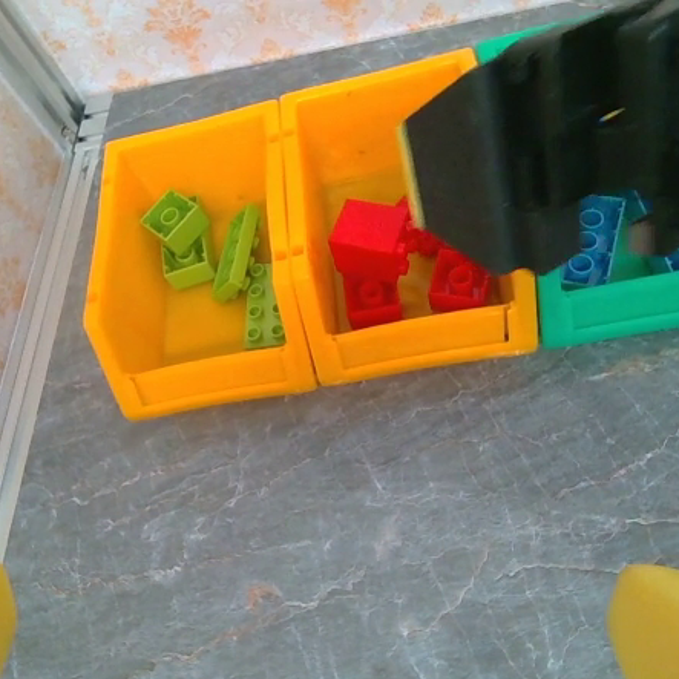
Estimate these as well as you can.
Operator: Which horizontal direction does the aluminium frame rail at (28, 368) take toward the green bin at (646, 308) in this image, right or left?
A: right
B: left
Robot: A: right
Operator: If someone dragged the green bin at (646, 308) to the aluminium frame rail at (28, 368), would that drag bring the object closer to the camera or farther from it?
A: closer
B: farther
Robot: B: farther
